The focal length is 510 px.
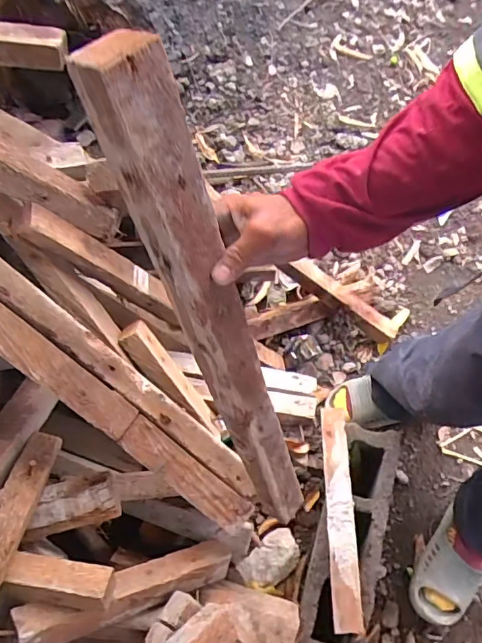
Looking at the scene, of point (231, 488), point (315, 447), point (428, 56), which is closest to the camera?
point (231, 488)

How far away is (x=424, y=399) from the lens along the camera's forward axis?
2.329 ft

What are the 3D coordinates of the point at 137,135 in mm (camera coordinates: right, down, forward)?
(-68, -123, 337)

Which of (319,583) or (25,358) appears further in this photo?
(319,583)

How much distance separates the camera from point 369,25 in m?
1.942

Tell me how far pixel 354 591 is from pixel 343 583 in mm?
19

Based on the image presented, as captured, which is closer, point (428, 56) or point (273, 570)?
point (273, 570)

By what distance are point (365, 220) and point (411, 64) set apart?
5.613 feet

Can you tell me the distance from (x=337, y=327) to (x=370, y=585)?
1.976 feet

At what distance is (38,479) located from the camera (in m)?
0.728

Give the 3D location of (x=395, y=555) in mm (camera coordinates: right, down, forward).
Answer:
(317, 479, 1048)

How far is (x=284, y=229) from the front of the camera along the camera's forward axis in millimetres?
432

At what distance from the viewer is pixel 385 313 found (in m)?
1.257

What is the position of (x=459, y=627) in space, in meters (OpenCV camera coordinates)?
(0.433, 0.608, 1.016)

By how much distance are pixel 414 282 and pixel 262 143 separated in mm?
635

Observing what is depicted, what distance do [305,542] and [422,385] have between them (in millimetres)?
443

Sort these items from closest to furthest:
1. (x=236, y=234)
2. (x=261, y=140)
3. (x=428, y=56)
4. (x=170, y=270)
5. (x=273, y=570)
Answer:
1. (x=170, y=270)
2. (x=236, y=234)
3. (x=273, y=570)
4. (x=261, y=140)
5. (x=428, y=56)

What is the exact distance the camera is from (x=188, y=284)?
0.425 meters

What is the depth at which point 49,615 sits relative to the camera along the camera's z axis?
2.100 feet

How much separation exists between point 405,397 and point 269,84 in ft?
4.300

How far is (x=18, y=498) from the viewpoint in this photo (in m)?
0.688

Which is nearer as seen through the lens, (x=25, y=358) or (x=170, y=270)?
(x=170, y=270)

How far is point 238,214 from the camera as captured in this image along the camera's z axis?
45.6 cm
